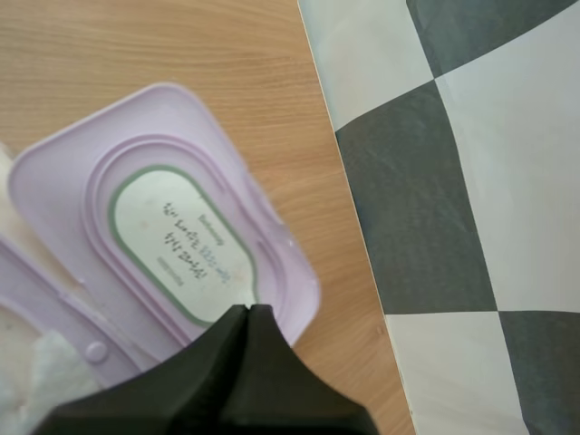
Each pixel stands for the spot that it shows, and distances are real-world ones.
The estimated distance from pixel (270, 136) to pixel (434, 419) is 0.25m.
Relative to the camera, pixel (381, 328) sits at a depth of 0.28m.
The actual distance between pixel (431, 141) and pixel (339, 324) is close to 0.14m.
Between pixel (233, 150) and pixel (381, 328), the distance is 0.18m.
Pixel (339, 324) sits 0.25m from the camera.
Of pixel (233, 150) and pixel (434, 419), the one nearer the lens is pixel (233, 150).
